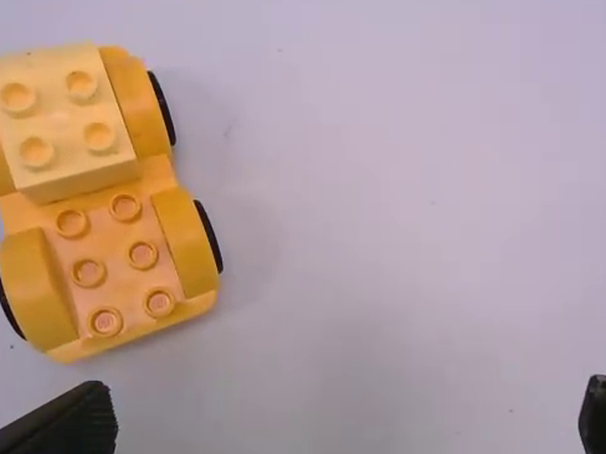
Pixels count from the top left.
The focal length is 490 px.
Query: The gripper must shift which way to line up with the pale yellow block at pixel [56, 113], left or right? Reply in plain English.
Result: The side of the gripper that the pale yellow block at pixel [56, 113] is on is the left.
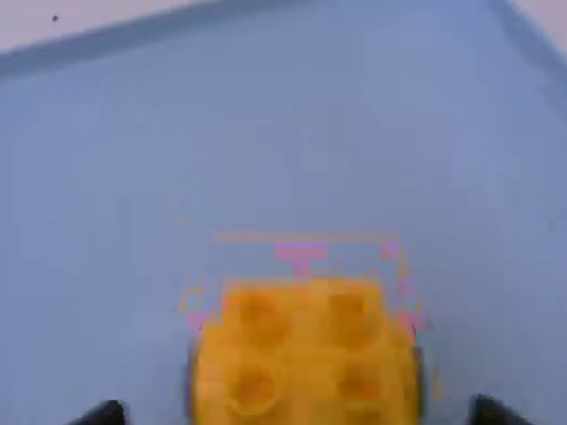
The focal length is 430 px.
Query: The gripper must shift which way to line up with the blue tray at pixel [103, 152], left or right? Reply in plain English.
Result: The side of the gripper that the blue tray at pixel [103, 152] is on is the left.
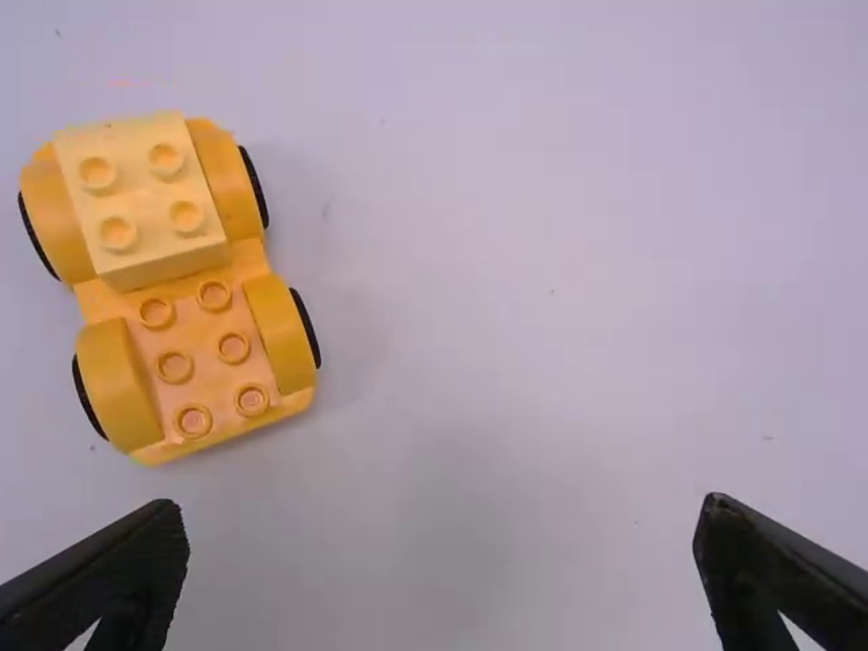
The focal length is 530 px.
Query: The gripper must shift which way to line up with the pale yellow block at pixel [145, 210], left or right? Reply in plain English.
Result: The side of the gripper that the pale yellow block at pixel [145, 210] is on is the left.
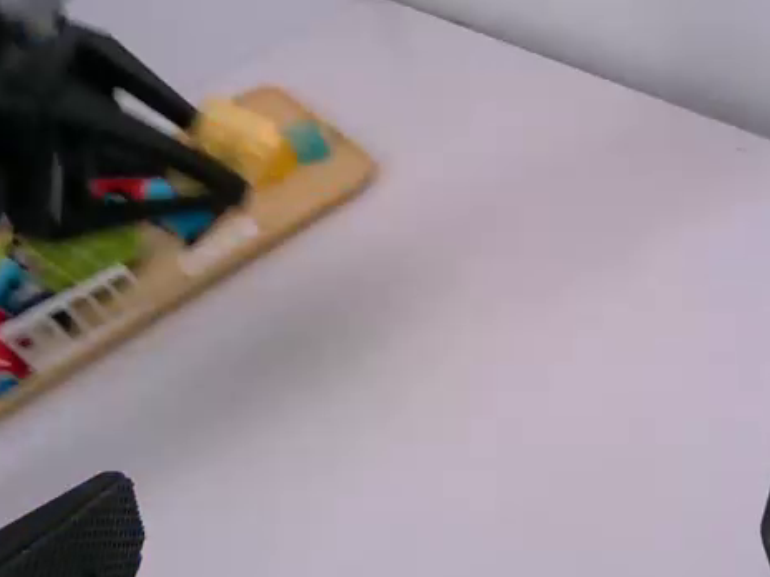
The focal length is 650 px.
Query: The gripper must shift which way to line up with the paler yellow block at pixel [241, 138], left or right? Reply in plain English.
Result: The side of the gripper that the paler yellow block at pixel [241, 138] is on is the left.
